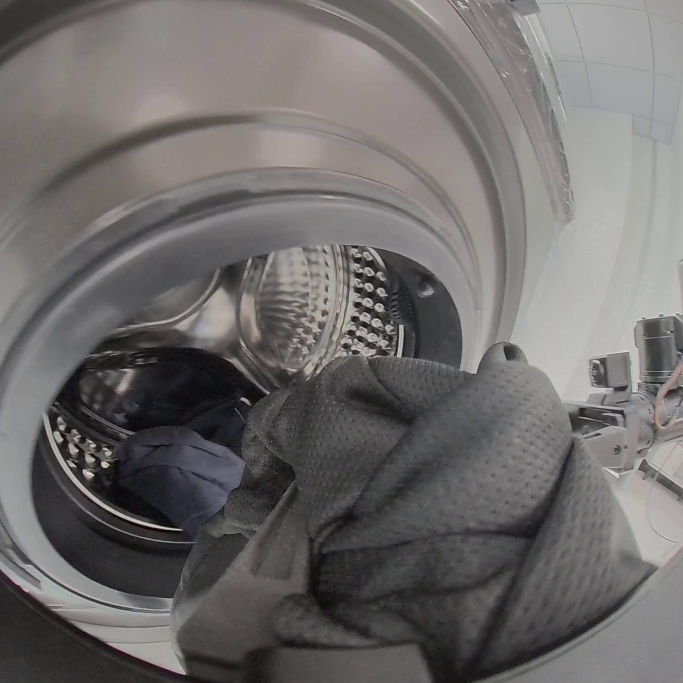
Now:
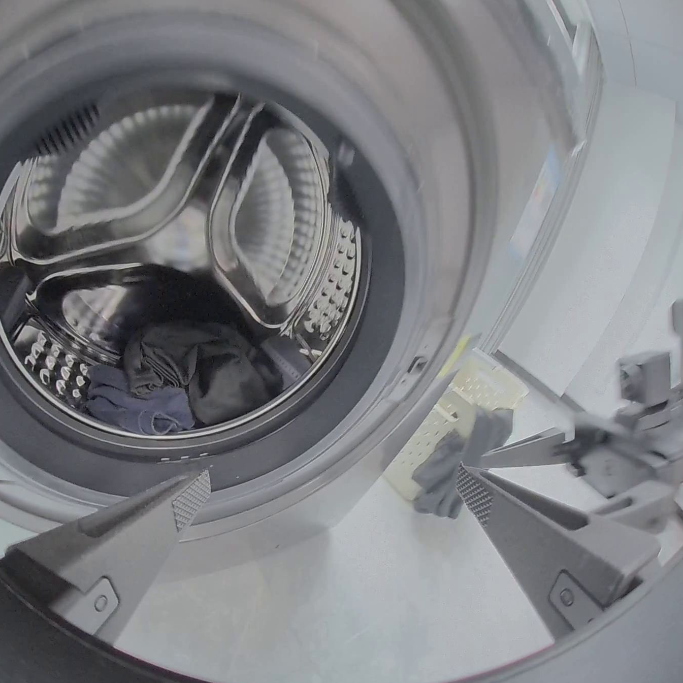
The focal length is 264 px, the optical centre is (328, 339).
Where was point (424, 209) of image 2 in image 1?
[475, 318]
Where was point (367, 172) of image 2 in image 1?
[448, 304]
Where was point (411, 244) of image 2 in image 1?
[467, 347]
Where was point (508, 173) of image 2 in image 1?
[528, 268]
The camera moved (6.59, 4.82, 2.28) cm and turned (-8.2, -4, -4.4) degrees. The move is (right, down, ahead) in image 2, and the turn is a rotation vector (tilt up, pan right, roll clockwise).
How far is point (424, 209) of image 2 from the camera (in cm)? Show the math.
Same point in image 1: (475, 318)
Lens distortion: too large to triangulate
Estimated depth ≈ 14.8 cm
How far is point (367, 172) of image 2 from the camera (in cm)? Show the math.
Same point in image 1: (448, 304)
Lens distortion: too large to triangulate
Estimated depth ≈ 11.9 cm
